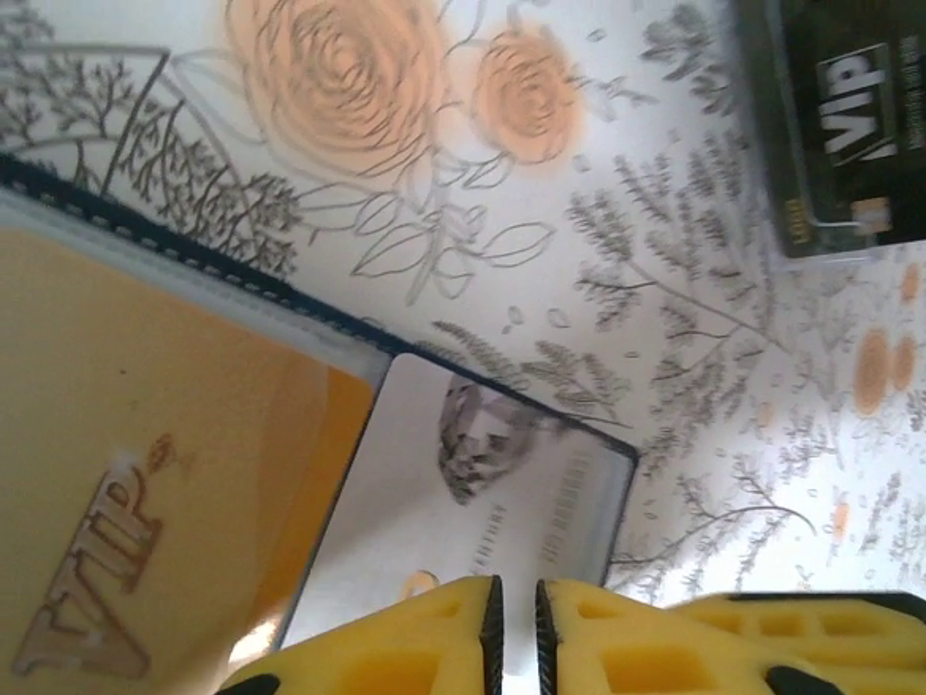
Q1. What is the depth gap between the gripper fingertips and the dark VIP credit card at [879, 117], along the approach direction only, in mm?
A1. Approx. 115 mm

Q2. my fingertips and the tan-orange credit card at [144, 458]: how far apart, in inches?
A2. Approx. 2.3 in

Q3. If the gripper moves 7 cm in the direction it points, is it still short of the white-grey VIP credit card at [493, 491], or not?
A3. No

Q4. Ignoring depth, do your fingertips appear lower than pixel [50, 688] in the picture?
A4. No

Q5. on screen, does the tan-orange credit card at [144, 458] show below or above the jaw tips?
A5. Above

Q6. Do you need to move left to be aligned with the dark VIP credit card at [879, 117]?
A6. No

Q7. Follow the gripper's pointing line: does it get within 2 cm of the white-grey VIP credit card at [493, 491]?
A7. Yes

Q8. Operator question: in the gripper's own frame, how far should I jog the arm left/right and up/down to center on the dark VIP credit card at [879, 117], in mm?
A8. Right: 100 mm, up: 63 mm

